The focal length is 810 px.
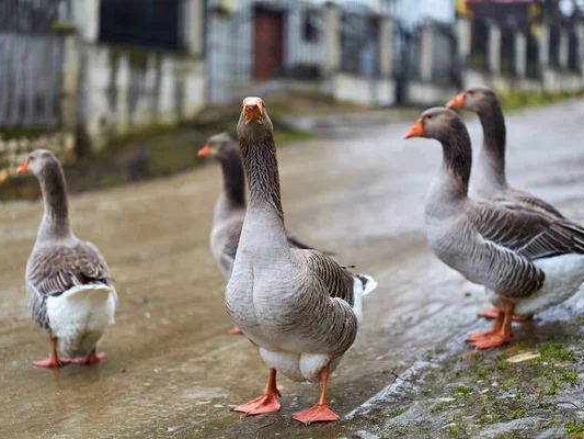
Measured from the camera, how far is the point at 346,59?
86.5 feet

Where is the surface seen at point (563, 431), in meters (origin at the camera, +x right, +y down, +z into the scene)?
(1.39, 1.08, 4.12)

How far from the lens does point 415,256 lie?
9.07m

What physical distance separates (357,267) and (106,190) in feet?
21.0

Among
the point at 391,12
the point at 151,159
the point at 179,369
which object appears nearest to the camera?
the point at 179,369

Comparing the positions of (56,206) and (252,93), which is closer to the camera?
(56,206)

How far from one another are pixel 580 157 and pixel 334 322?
11.5 meters

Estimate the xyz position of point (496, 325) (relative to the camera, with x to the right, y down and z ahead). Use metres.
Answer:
(1.61, 0.83, 6.32)

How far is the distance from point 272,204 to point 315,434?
1.34 m

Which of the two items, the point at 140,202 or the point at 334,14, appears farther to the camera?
the point at 334,14

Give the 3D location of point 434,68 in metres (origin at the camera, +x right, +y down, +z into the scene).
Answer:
(5.56, -5.88, 31.51)

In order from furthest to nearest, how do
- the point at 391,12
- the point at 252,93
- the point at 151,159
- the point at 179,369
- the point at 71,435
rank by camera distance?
the point at 391,12
the point at 252,93
the point at 151,159
the point at 179,369
the point at 71,435

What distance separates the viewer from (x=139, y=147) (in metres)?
15.8

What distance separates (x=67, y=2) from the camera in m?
14.9

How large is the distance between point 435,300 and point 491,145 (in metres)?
1.50

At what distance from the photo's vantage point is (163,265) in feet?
30.3

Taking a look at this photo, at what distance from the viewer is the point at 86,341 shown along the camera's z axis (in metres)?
6.24

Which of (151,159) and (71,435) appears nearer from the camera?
(71,435)

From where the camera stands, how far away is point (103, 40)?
16.1 metres

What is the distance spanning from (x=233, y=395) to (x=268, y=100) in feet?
58.5

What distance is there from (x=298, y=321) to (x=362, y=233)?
5947 mm

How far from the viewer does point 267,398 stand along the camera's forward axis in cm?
507

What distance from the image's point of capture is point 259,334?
15.3 ft
